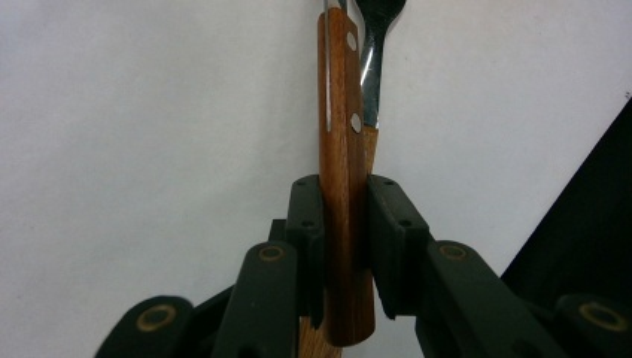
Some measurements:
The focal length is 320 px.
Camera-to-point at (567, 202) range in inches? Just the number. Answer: 6.1
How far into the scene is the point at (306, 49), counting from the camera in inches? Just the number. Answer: 4.8
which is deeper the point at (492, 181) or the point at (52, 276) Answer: point at (492, 181)
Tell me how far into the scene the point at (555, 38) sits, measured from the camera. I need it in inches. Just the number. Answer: 5.5
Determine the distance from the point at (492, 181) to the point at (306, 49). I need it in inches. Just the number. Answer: 3.6
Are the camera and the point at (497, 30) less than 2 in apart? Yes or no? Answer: No.
